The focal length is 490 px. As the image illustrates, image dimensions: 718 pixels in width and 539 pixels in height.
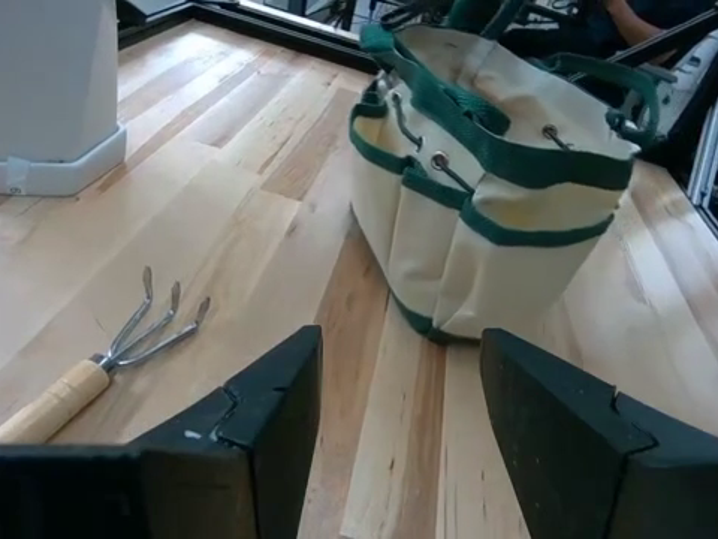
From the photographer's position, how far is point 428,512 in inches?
9.02

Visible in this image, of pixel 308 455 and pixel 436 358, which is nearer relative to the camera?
pixel 308 455

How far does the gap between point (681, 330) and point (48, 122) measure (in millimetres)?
491

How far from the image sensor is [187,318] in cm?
27.8

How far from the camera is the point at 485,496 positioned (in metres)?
0.242

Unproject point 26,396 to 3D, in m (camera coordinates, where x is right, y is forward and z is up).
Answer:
(-0.154, 0.222, -0.059)

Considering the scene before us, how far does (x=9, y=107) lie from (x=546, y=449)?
1.144 ft

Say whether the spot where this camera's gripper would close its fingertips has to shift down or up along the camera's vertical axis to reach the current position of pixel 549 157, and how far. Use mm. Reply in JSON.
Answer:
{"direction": "up", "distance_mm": 71}

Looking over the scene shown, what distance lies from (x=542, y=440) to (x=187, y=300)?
248 millimetres

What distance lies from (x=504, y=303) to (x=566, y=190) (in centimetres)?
7.3

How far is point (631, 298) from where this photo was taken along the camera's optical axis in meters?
0.410

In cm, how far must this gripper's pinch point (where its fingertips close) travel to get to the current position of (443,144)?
16.7

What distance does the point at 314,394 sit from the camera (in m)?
0.095

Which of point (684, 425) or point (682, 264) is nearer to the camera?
point (684, 425)

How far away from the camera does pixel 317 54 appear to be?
0.679 meters

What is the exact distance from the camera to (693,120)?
0.644 m

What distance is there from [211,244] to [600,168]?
0.237 metres

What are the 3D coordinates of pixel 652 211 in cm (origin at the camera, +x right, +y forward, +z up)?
(33.9, 55.6, 6.6)

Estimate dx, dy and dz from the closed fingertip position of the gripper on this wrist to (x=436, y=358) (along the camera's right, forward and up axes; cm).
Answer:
(3.8, 19.3, -3.6)

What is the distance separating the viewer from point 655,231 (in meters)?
0.520

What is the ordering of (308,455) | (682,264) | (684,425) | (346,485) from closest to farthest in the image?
(684,425) < (308,455) < (346,485) < (682,264)

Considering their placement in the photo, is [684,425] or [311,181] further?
[311,181]

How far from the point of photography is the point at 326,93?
570 mm

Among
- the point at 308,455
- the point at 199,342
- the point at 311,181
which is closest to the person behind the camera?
the point at 308,455

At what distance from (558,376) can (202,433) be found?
0.055m

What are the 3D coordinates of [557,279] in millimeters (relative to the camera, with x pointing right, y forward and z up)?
(112, 275, -6)

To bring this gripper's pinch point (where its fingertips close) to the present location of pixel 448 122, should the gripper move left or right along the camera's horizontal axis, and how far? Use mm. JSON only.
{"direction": "right", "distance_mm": 34}
